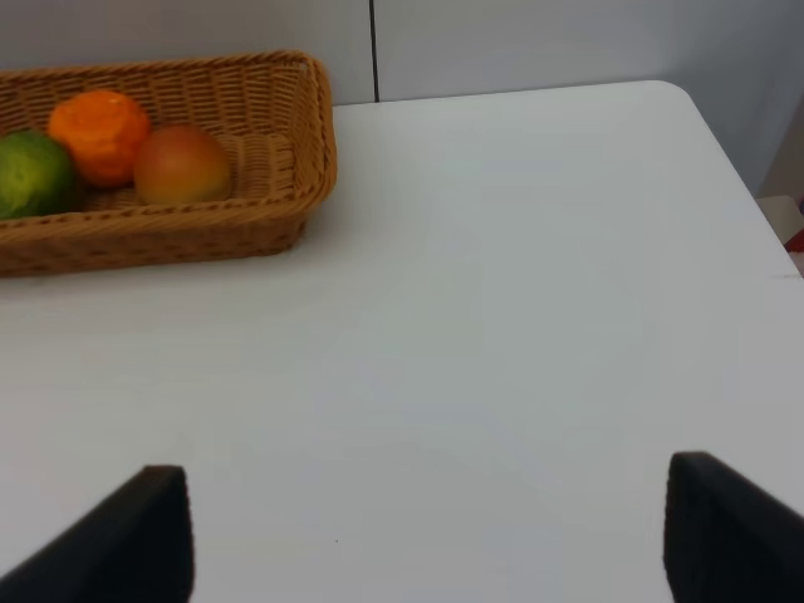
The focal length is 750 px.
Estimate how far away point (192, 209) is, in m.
0.490
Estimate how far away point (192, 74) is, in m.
0.612
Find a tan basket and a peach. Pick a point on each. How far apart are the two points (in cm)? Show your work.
Tan basket: pixel (190, 226), depth ≈ 48.6 cm
Peach: pixel (182, 165), depth ≈ 52.9 cm
Gap across the image ≈ 5.0 cm
Depth gap = 52.9 - 48.6 = 4.3 cm
Total distance = √(gap across the image² + depth gap²) = √(5.0² + 4.3²) = 6.6 cm
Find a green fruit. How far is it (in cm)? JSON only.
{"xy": [32, 176], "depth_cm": 51.6}
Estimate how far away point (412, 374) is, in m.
0.476
